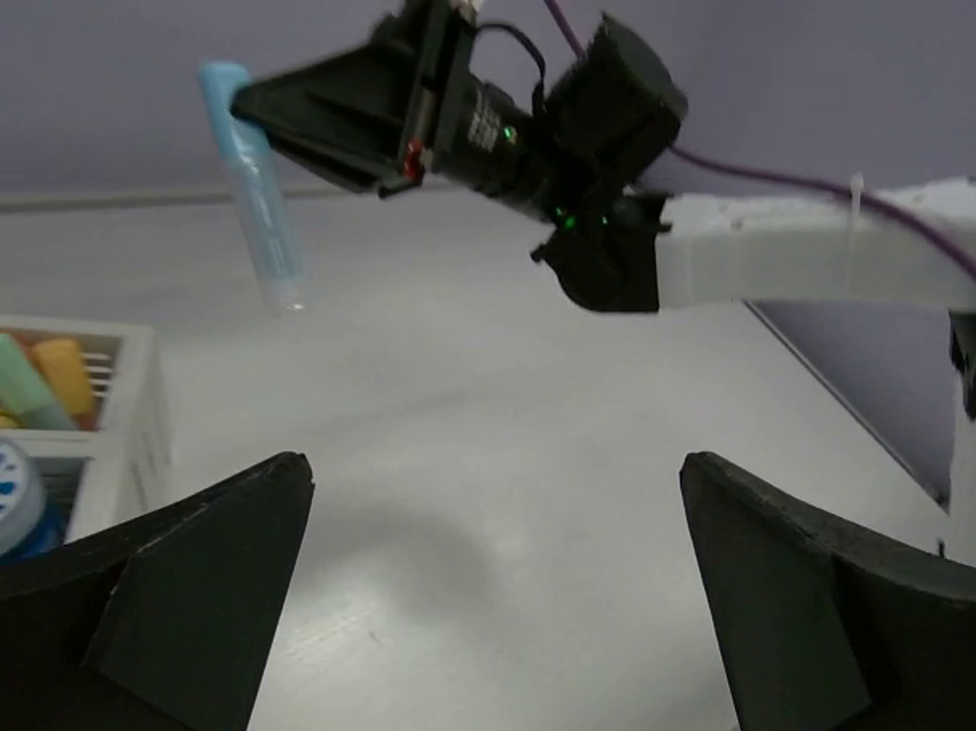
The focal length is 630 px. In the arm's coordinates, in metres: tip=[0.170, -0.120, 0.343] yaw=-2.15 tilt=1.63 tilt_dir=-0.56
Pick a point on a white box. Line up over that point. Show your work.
White box: at (105, 474)
Spot straight below the gripper: below the image
Offset right in the image ≈ -0.157 m
Offset up in the image ≈ 0.104 m
Image right, in the arm's axes = (cos(yaw), sin(yaw)) = (cos(-2.15), sin(-2.15)) = (-0.547, -0.837)
Image up, in the arm's axes = (-sin(yaw), cos(yaw)) = (0.837, -0.547)
Move = offset right × image right + offset up × image up = -0.157 × (-0.547, -0.837) + 0.104 × (0.837, -0.547) = (0.173, 0.075) m
New position = tip + move = (0.170, -0.120) + (0.173, 0.075) = (0.343, -0.045) m
Distance to move = √(0.173² + 0.075²) = 0.189 m
Lined up already (within 0.02 m)? 0.189 ≥ 0.02, so no
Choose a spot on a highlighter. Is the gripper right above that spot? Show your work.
Highlighter: at (245, 148)
Spot straight below the gripper: below the image
Offset right in the image ≈ -0.110 m
Offset up in the image ≈ 0.190 m
Image right, in the arm's axes = (cos(yaw), sin(yaw)) = (cos(-2.15), sin(-2.15)) = (-0.547, -0.837)
Image up, in the arm's axes = (-sin(yaw), cos(yaw)) = (0.837, -0.547)
Move = offset right × image right + offset up × image up = -0.110 × (-0.547, -0.837) + 0.190 × (0.837, -0.547) = (0.219, -0.012) m
New position = tip + move = (0.170, -0.120) + (0.219, -0.012) = (0.389, -0.132) m
Distance to move = √(0.219² + (-0.012)²) = 0.219 m
Lined up (within 0.02 m)? 0.219 ≥ 0.02, so no
